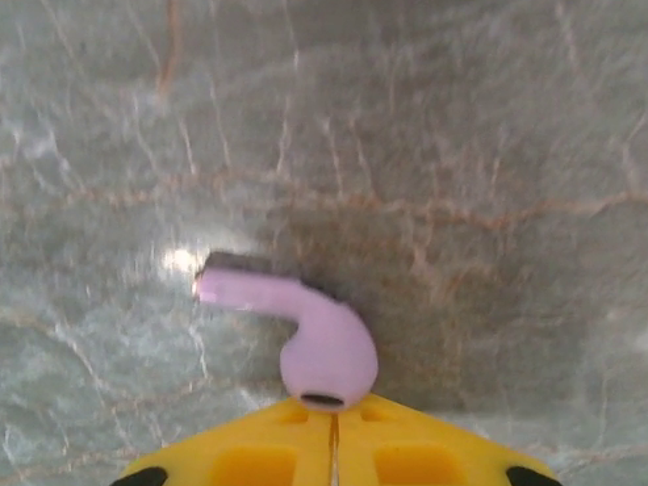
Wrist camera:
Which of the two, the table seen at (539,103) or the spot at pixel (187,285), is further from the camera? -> The spot at pixel (187,285) is the farther one.
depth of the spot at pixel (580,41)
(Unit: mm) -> Its depth is about 65 mm.
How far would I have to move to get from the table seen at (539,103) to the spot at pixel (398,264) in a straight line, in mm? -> The distance is about 32 mm.
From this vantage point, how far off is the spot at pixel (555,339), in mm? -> Its depth is about 86 mm.
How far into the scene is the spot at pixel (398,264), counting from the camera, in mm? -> The spot at pixel (398,264) sits about 84 mm away.
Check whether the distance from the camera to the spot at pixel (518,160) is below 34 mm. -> No
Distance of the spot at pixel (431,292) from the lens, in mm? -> It's roughly 85 mm from the lens.
